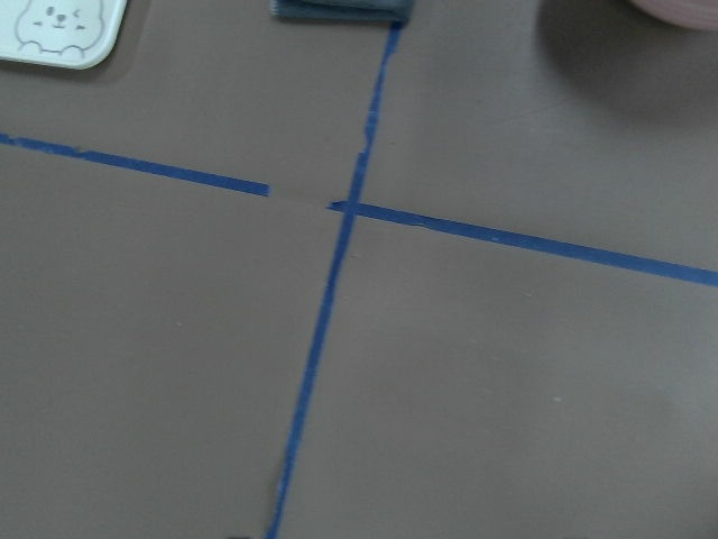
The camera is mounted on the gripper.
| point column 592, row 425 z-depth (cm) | 35.6 |
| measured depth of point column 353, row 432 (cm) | 38.9 |
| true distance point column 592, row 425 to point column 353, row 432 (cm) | 16.8 |
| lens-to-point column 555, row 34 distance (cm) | 40.0 |
